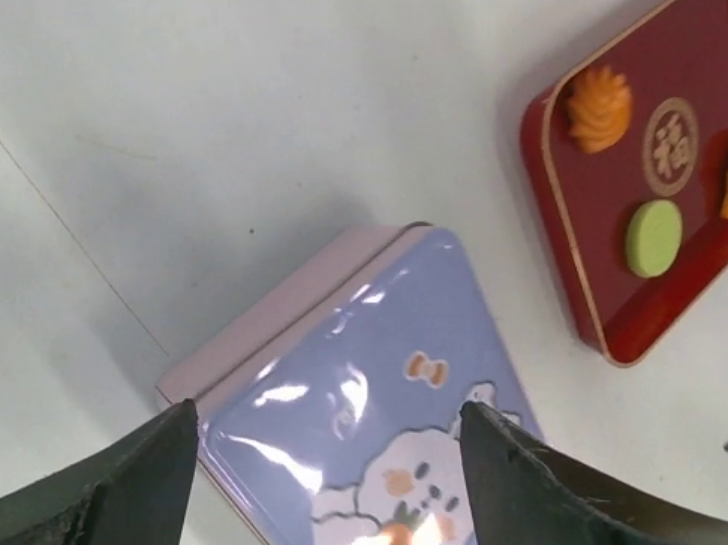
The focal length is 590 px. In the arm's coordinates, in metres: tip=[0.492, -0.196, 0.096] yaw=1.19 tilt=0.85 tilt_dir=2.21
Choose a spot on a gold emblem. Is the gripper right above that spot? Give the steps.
Gold emblem: pixel (668, 151)
Where the gripper would land: (268, 383)
Gap right in the image ≈ 0.284 m
Gap up in the image ≈ 0.092 m
Image right, in the arm's axes = (cos(yaw), sin(yaw)) = (cos(1.19), sin(1.19)) = (0.372, 0.928)
Image up, in the arm's axes = (-sin(yaw), cos(yaw)) = (-0.928, 0.372)
Move = gap right × image right + gap up × image up = 0.284 × (0.372, 0.928) + 0.092 × (-0.928, 0.372) = (0.020, 0.298) m
Goal = tip + move = (0.492, -0.196) + (0.020, 0.298) = (0.512, 0.102) m
Length of the move = √(0.020² + 0.298²) = 0.299 m
Lined up (within 0.02 m)? 0.299 ≥ 0.02, so no
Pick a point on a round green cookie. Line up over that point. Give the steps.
Round green cookie: pixel (655, 229)
Where the gripper would land: (268, 383)
Gap right in the image ≈ 0.264 m
Gap up in the image ≈ 0.046 m
Image right, in the arm's axes = (cos(yaw), sin(yaw)) = (cos(1.19), sin(1.19)) = (0.372, 0.928)
Image up, in the arm's axes = (-sin(yaw), cos(yaw)) = (-0.928, 0.372)
Move = gap right × image right + gap up × image up = 0.264 × (0.372, 0.928) + 0.046 × (-0.928, 0.372) = (0.056, 0.262) m
Goal = tip + move = (0.492, -0.196) + (0.056, 0.262) = (0.548, 0.066) m
Length of the move = √(0.056² + 0.262²) = 0.268 m
Lined up already (within 0.02 m)? 0.268 ≥ 0.02, so no
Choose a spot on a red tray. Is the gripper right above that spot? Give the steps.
Red tray: pixel (715, 54)
Where the gripper would land: (268, 383)
Gap right in the image ≈ 0.324 m
Gap up in the image ≈ 0.151 m
Image right, in the arm's axes = (cos(yaw), sin(yaw)) = (cos(1.19), sin(1.19)) = (0.372, 0.928)
Image up, in the arm's axes = (-sin(yaw), cos(yaw)) = (-0.928, 0.372)
Move = gap right × image right + gap up × image up = 0.324 × (0.372, 0.928) + 0.151 × (-0.928, 0.372) = (-0.020, 0.357) m
Goal = tip + move = (0.492, -0.196) + (-0.020, 0.357) = (0.472, 0.161) m
Length of the move = √((-0.020)² + 0.357²) = 0.358 m
Lined up (within 0.02 m)? 0.358 ≥ 0.02, so no
